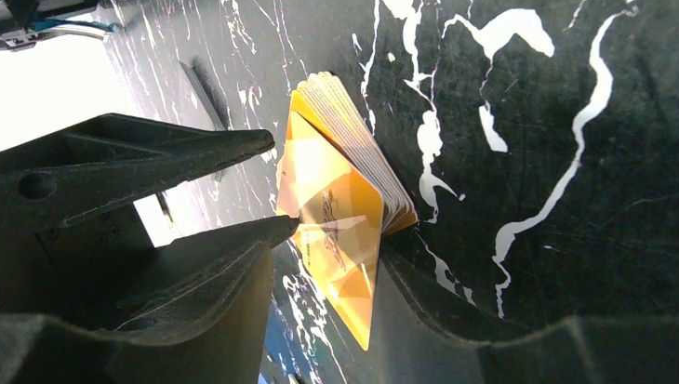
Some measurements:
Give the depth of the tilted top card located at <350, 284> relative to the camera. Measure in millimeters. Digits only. 153
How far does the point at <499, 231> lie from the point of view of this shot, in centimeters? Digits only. 9.9
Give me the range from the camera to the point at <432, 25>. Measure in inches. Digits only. 3.6
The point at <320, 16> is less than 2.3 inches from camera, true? no
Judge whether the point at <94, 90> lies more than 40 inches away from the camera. no
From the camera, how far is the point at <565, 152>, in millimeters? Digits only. 78
